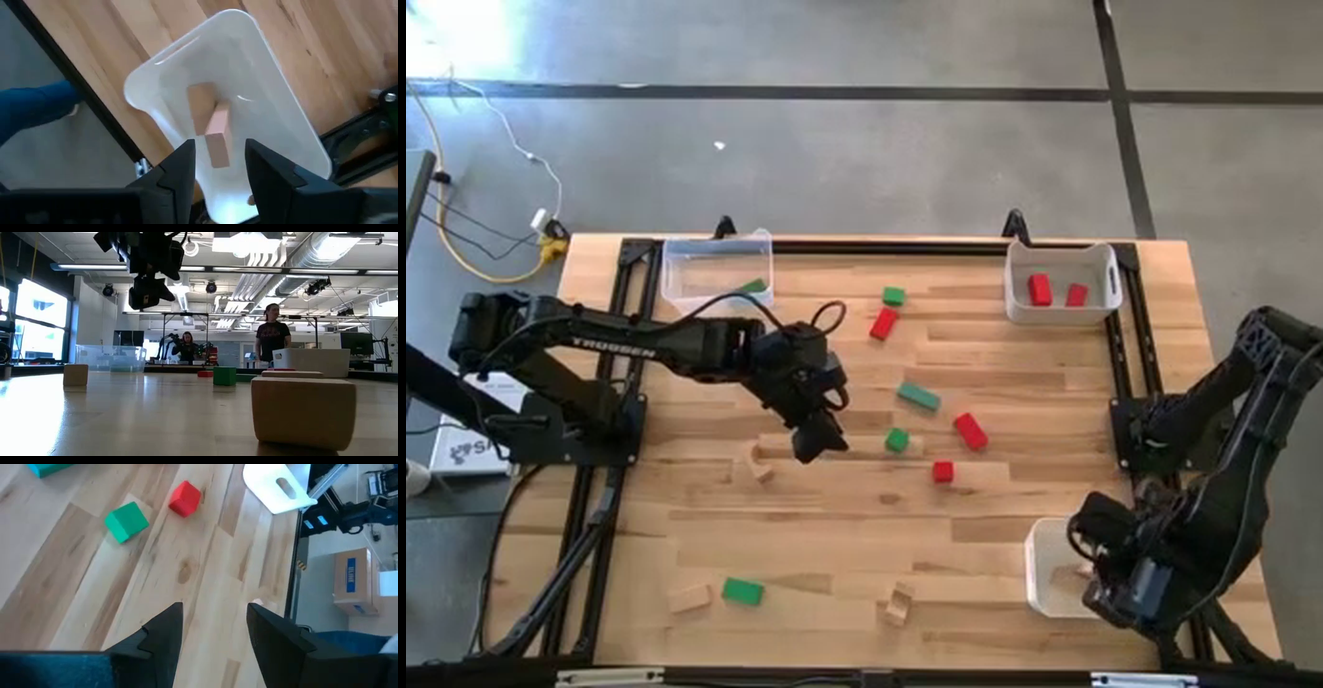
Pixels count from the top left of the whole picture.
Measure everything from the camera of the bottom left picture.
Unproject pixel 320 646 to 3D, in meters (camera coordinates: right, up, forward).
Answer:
(0.038, -0.022, 0.063)

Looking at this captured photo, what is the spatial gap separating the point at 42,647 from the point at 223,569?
246mm

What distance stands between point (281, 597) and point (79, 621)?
1.199 ft

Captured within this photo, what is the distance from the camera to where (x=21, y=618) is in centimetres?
17.6

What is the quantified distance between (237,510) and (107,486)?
222 millimetres

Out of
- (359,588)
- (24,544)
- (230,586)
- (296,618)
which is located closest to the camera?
(24,544)

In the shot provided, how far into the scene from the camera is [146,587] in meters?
0.248

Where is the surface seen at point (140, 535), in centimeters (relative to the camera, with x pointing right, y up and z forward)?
(-7.4, 5.3, 24.9)

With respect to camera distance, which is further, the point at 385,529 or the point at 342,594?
the point at 385,529

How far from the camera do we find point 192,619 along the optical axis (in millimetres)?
284

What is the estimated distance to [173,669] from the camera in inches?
3.31

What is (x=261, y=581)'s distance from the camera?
1.260 ft

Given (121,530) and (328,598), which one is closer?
(121,530)

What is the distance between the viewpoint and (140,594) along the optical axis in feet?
0.793

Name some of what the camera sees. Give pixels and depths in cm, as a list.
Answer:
- carton (351, 582): 275.7 cm
- red cube (185, 497): 26.0 cm
- green cube (126, 521): 21.0 cm

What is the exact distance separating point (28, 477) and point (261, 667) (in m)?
0.253

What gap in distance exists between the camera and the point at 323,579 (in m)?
2.740

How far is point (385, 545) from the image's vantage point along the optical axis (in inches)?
172.81
